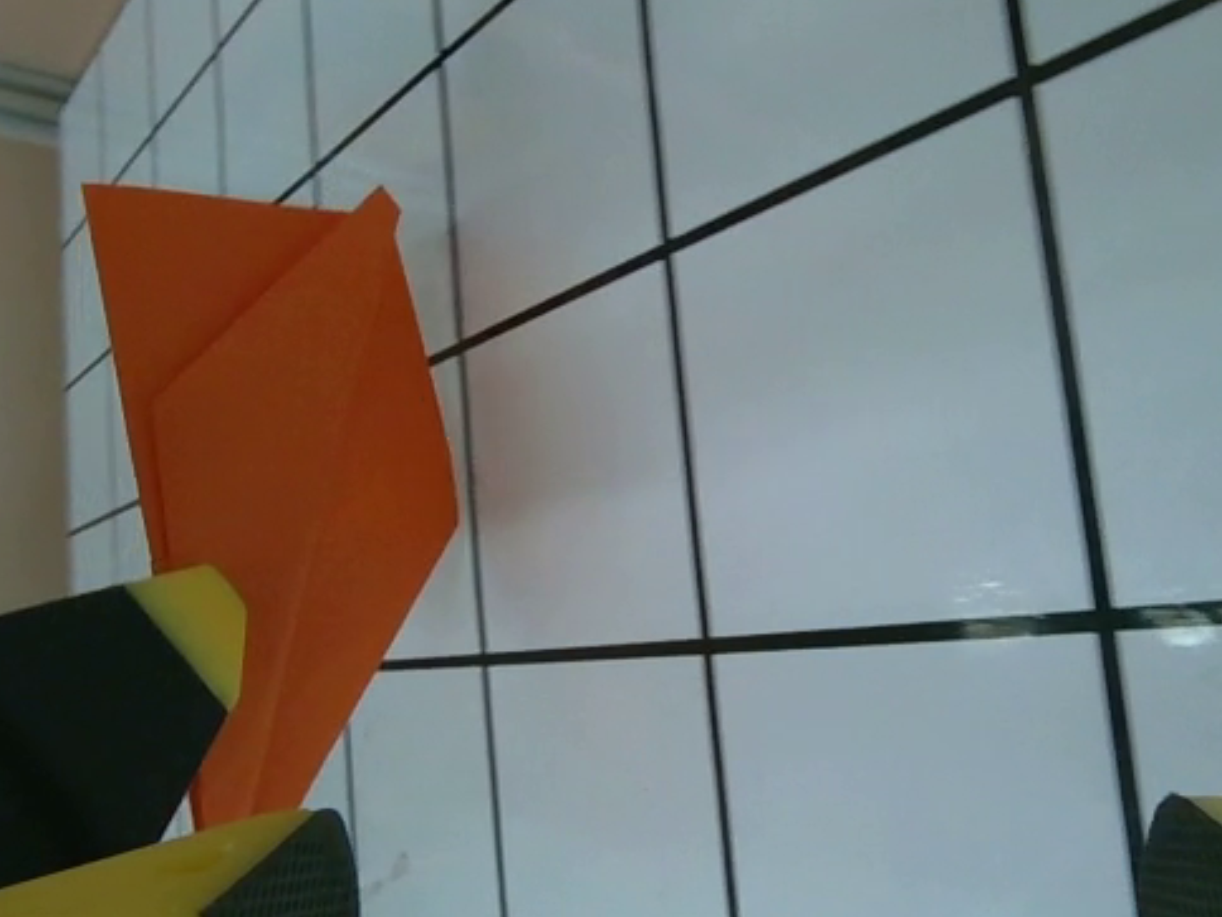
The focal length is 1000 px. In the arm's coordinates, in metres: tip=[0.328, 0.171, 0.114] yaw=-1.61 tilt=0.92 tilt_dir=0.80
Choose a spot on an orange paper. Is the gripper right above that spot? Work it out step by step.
Orange paper: pixel (281, 413)
Where the gripper would land: (1178, 728)
Gap right in the picture ≈ -0.189 m
Gap up in the picture ≈ 0.070 m
Picture right, in the arm's axes = (cos(yaw), sin(yaw)) = (cos(-1.61), sin(-1.61)) = (-0.039, -0.999)
Picture up, in the arm's axes = (-sin(yaw), cos(yaw)) = (0.999, -0.039)
Move = gap right × picture right + gap up × picture up = -0.189 × (-0.039, -0.999) + 0.070 × (0.999, -0.039) = (0.077, 0.186) m
New position = tip + move = (0.328, 0.171) + (0.077, 0.186) = (0.405, 0.357) m
Distance to move = √(0.077² + 0.186²) = 0.201 m
Lined up (within 0.02 m)? 0.201 ≥ 0.02, so no
